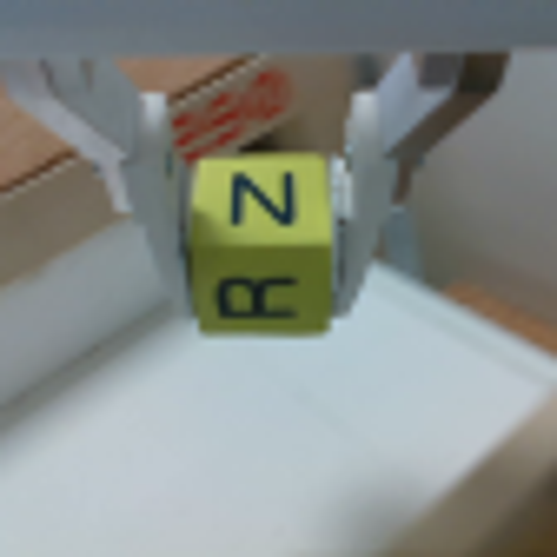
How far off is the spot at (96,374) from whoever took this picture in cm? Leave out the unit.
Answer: 35.0
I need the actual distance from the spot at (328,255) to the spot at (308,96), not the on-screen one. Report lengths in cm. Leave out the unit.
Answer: 22.2
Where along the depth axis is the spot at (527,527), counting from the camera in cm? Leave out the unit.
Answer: 19.9
